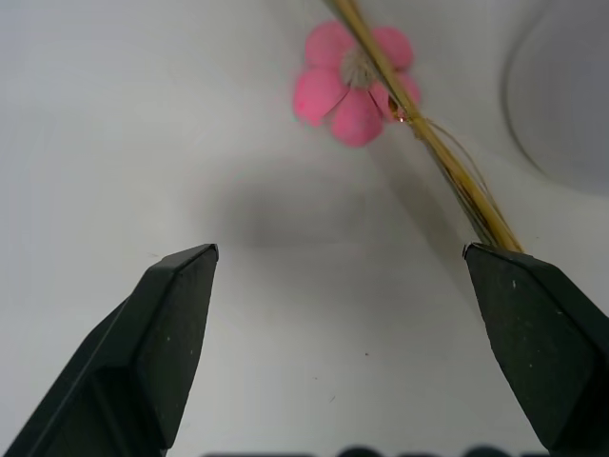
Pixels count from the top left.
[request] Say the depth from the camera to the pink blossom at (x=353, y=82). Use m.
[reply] about 0.144 m
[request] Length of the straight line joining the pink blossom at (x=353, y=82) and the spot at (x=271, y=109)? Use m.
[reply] about 0.033 m
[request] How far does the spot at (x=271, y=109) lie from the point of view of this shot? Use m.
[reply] about 0.145 m
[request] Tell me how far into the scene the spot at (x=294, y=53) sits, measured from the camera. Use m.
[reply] about 0.146 m
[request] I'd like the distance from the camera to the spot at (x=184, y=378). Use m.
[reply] about 0.075 m
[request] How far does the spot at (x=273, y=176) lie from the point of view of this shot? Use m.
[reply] about 0.145 m
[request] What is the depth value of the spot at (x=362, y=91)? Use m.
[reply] about 0.144 m
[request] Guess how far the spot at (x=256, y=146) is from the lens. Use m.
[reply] about 0.145 m
